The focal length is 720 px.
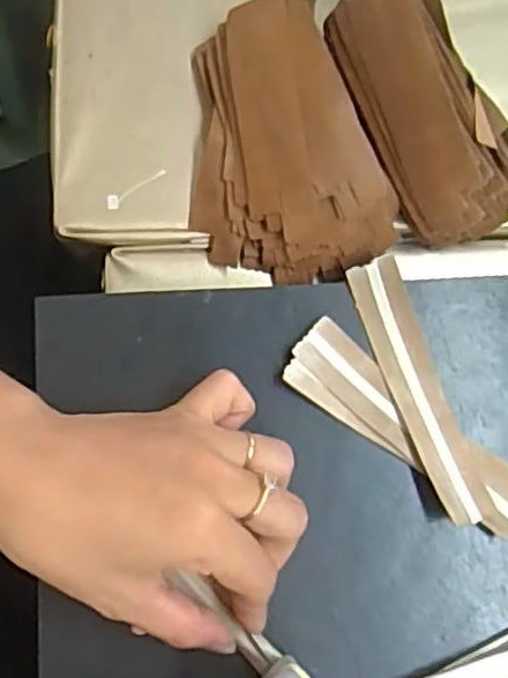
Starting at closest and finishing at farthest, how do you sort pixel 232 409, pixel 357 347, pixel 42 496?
pixel 42 496 → pixel 232 409 → pixel 357 347

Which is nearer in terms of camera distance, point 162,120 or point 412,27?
point 412,27

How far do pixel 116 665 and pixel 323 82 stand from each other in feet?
0.900

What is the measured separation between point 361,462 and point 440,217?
12.4 cm

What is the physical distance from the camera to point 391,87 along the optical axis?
339 millimetres

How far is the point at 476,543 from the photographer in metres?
0.327

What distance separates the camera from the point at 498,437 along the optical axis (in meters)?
0.335

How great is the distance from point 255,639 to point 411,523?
83 millimetres

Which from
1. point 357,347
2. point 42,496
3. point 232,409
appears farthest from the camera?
point 357,347

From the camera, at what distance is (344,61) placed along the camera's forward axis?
1.161 ft

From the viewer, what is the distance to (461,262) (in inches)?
15.06

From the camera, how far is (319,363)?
330mm

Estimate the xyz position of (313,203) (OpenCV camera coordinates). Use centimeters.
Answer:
(2.8, -6.4, 33.7)

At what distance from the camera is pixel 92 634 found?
31.2 centimetres

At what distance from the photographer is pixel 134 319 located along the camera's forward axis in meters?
0.335

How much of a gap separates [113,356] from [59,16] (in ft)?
0.639

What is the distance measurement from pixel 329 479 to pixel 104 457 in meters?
0.107

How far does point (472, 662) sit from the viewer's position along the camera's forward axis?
1.017 feet

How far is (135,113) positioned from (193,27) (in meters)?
0.060

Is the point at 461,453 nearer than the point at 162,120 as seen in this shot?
Yes

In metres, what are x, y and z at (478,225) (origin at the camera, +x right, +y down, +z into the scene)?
(0.110, -0.056, 0.358)

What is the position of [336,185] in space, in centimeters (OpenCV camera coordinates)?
(3.8, -7.2, 33.6)

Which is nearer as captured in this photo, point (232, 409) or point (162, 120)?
point (232, 409)
